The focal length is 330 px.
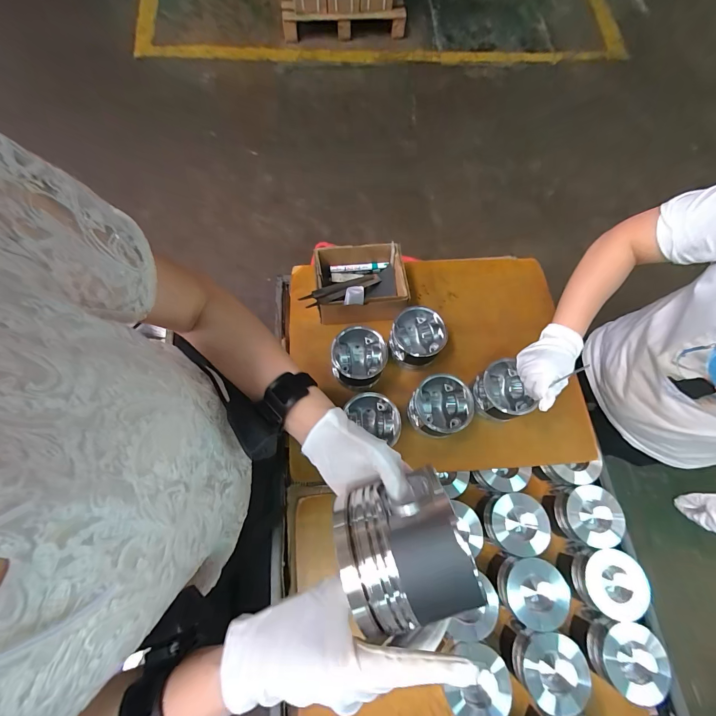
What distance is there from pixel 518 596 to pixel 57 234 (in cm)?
82.7

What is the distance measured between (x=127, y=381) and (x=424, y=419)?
0.505m

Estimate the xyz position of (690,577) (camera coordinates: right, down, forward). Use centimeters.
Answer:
(123.6, 81.4, 122.3)

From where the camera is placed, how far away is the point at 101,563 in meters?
0.202

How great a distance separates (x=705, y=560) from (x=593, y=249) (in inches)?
56.64

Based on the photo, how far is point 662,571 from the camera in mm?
1279

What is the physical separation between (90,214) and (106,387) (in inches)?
4.69

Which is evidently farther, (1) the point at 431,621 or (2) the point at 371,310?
(2) the point at 371,310

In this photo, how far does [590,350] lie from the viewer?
2.606ft

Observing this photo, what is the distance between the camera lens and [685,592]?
1.218 m

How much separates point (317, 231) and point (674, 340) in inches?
72.01

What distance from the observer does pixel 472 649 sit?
0.576 meters

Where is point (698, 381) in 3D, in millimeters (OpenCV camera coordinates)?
(521, 36, 505)

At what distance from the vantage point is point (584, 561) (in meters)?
0.650

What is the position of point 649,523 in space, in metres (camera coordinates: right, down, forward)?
(1.197, 0.680, 1.352)

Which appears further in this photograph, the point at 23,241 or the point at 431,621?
the point at 431,621

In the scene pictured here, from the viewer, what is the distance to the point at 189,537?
0.907ft

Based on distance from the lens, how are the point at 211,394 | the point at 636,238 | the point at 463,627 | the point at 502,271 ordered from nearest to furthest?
the point at 211,394 < the point at 636,238 < the point at 463,627 < the point at 502,271

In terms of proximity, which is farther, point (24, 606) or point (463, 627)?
point (463, 627)

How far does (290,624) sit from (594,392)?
2.732ft

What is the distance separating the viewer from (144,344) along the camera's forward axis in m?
0.265

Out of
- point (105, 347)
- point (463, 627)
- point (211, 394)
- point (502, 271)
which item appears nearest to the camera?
point (105, 347)

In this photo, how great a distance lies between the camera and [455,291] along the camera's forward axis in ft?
2.701
